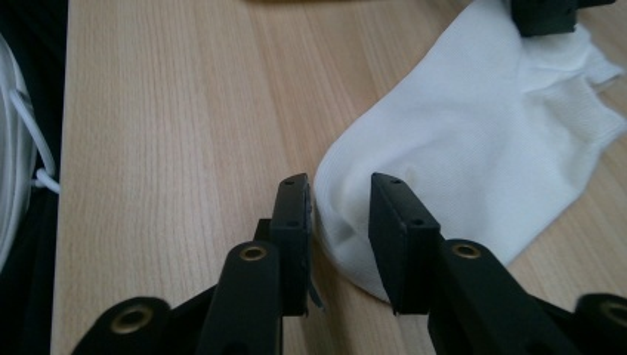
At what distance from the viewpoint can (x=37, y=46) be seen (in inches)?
8.01

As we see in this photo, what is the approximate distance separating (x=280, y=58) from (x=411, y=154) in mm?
76

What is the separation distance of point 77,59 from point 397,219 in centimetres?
15.3

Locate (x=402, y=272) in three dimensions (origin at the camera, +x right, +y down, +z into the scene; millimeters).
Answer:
(20, 21, 70)

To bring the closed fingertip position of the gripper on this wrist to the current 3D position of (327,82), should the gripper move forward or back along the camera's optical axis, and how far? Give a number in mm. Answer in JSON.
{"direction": "forward", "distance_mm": 31}

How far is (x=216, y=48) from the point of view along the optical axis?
148 mm

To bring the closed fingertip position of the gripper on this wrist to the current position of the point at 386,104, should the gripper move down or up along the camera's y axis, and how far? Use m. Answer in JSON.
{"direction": "up", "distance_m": 0.036}

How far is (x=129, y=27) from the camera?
151 mm

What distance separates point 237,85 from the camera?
0.459 feet

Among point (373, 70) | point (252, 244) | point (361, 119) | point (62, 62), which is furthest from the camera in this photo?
point (62, 62)

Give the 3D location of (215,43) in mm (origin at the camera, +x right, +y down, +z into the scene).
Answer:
(-46, -62, 149)

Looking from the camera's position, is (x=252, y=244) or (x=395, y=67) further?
(x=395, y=67)

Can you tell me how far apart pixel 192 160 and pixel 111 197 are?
0.031m

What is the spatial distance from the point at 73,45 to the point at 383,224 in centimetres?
15.8

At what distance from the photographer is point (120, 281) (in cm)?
10.4

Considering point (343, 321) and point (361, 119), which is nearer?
point (343, 321)

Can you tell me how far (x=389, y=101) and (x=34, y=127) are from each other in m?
0.174

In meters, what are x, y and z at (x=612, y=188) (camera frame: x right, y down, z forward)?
(0.122, 0.005, 0.130)

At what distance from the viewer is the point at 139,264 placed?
10.7cm

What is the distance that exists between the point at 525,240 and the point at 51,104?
0.239 meters

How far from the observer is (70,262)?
0.347 feet

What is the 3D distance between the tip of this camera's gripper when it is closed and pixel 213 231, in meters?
0.045

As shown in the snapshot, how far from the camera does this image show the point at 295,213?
0.076 m

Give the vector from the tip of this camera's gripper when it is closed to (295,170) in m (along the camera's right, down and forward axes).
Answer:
(-0.016, -0.009, 0.011)

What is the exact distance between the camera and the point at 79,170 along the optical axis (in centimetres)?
11.9

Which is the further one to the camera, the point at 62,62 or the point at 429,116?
the point at 62,62

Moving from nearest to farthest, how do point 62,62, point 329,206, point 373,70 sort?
1. point 329,206
2. point 373,70
3. point 62,62
